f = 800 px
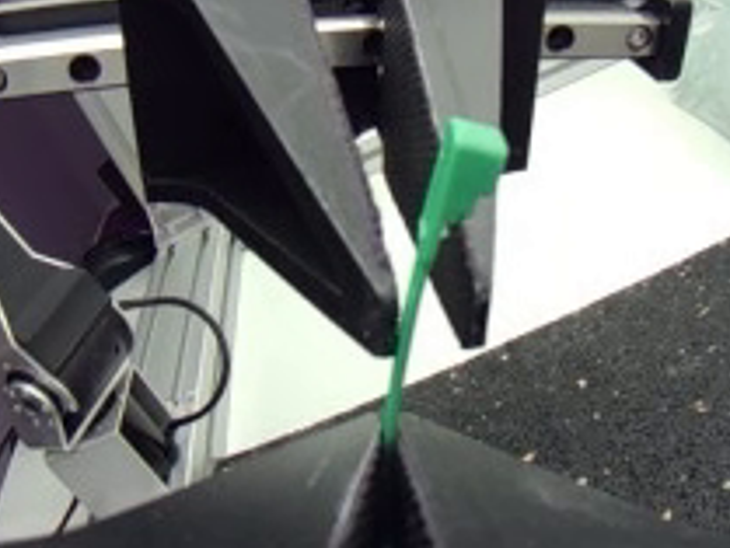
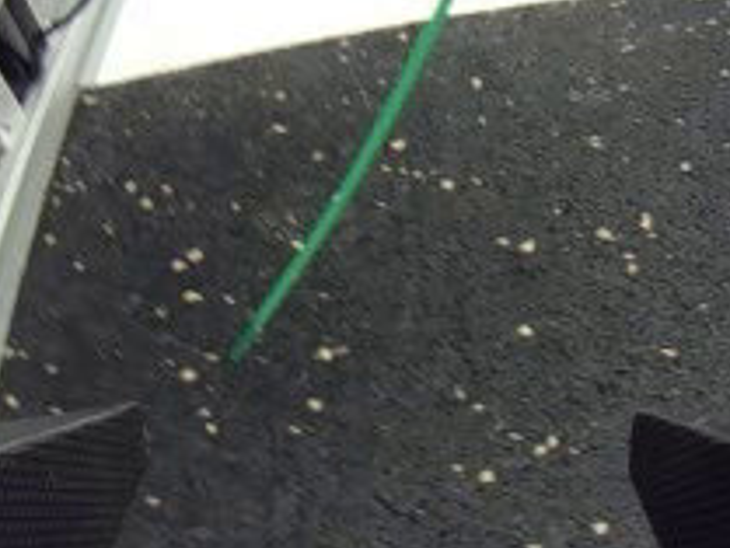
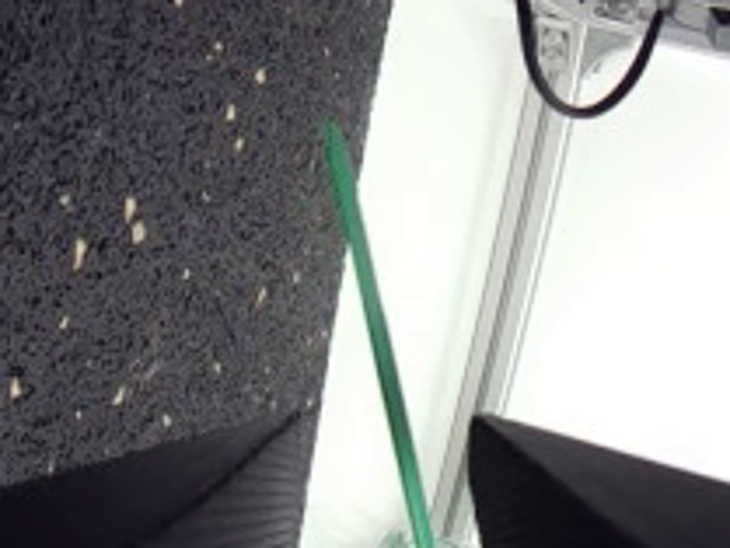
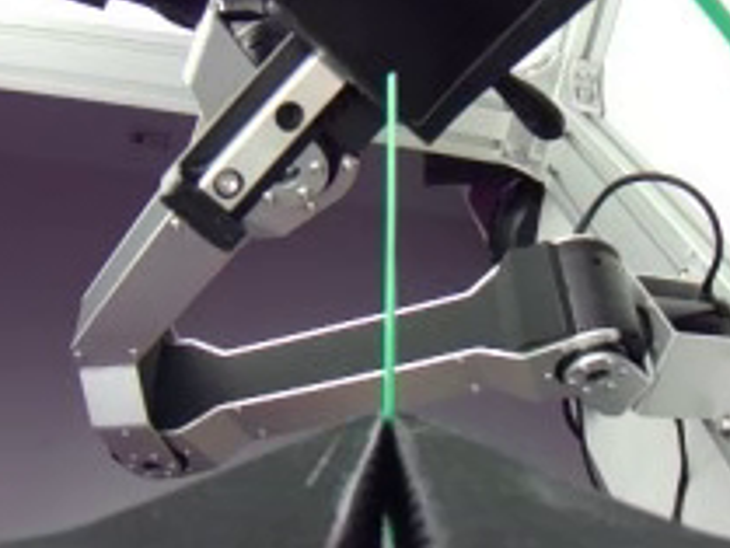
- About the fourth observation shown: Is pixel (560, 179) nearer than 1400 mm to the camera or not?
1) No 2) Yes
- 2)
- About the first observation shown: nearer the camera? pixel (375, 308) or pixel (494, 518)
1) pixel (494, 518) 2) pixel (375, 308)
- 1)
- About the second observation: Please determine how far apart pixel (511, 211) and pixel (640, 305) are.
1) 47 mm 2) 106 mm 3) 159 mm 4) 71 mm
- 4)
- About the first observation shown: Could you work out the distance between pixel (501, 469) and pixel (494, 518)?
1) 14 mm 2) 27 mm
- 1)
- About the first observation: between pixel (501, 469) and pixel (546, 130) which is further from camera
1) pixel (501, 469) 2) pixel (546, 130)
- 2)
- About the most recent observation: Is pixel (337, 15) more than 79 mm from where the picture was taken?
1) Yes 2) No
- 1)
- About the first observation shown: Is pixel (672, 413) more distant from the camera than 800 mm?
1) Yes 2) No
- 2)
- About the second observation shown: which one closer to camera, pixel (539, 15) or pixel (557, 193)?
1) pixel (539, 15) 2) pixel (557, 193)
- 2)
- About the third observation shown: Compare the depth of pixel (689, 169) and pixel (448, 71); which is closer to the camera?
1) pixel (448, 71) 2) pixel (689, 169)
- 1)
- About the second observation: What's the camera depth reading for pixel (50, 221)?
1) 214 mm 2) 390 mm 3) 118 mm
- 2)
